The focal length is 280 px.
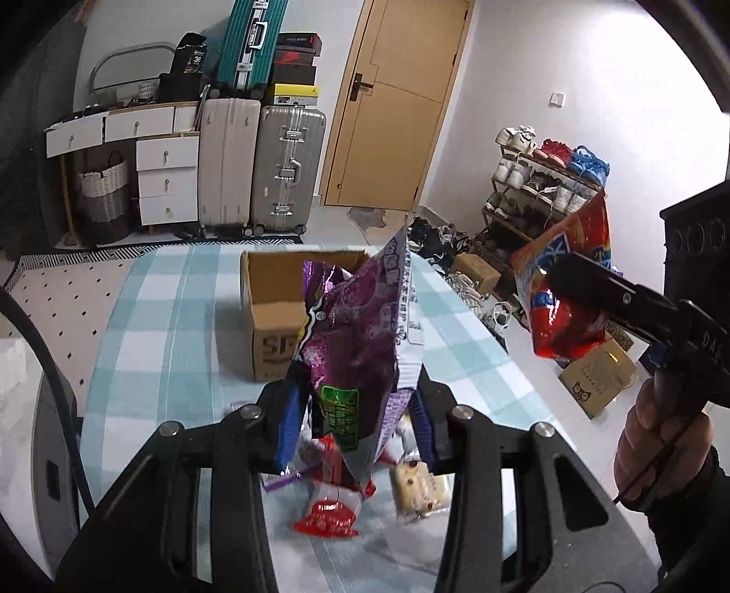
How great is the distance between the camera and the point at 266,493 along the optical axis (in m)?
0.25

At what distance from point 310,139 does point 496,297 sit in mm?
1629

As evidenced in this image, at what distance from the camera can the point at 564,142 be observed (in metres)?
1.44

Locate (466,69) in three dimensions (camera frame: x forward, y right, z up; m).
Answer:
(2.071, 1.105, 2.239)

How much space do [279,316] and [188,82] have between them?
5.203 ft

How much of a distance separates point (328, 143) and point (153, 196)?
1416 millimetres

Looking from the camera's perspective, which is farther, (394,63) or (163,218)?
(394,63)

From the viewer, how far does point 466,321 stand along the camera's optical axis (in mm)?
649

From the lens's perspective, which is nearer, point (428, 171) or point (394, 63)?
point (394, 63)

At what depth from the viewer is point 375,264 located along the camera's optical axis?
0.332ft

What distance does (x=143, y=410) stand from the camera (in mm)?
278

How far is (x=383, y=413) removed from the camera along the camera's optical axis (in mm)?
86

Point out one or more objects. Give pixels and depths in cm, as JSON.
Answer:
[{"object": "purple bag", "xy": [360, 333], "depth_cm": 9.8}, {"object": "open cardboard box", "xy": [273, 314], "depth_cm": 51.5}]

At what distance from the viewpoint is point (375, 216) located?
2.67 meters

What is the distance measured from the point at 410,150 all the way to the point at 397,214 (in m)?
0.70

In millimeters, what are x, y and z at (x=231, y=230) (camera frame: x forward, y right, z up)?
(1670, -831, 372)

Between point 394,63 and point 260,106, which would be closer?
point 260,106

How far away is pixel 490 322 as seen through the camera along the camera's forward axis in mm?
1531
